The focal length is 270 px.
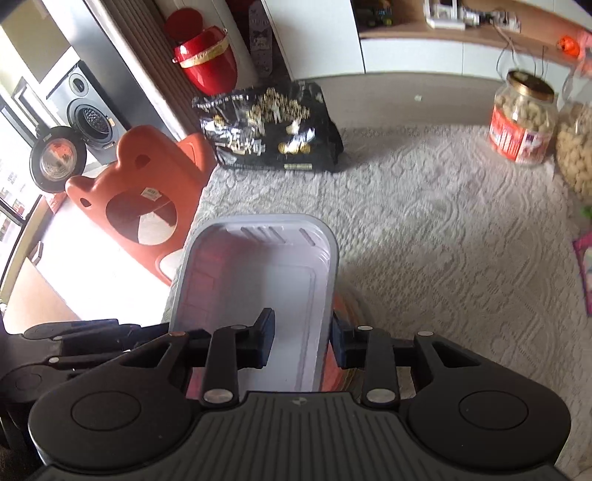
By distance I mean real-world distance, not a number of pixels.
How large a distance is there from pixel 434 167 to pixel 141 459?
46.5cm

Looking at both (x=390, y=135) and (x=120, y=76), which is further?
(x=120, y=76)

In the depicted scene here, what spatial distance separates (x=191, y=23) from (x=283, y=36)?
520mm

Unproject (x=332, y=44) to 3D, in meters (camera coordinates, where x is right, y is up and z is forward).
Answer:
(0.178, 1.125, 1.203)

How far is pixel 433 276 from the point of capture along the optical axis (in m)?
0.313

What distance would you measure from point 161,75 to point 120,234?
97.5 cm

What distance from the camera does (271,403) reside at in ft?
0.175

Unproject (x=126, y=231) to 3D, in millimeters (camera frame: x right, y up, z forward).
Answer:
(-474, 48, 648)

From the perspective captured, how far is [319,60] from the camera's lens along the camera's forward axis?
4.321 feet

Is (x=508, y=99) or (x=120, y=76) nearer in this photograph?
(x=508, y=99)

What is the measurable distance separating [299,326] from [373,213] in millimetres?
259

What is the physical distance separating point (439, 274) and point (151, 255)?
718 mm

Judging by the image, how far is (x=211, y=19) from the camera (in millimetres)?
1004

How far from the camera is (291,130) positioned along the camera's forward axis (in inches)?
15.39

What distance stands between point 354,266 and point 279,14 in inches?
58.35

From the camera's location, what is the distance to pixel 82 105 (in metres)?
1.197

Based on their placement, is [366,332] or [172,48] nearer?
[366,332]

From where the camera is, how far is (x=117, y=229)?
61.3cm

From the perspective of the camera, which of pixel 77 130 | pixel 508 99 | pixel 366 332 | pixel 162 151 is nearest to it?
pixel 366 332

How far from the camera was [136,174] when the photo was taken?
1.673ft

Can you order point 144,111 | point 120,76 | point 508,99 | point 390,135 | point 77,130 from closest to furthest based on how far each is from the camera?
point 508,99 < point 390,135 < point 120,76 < point 144,111 < point 77,130

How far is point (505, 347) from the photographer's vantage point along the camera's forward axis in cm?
24.2

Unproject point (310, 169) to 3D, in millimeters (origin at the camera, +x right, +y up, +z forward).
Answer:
(18, 129, 434)
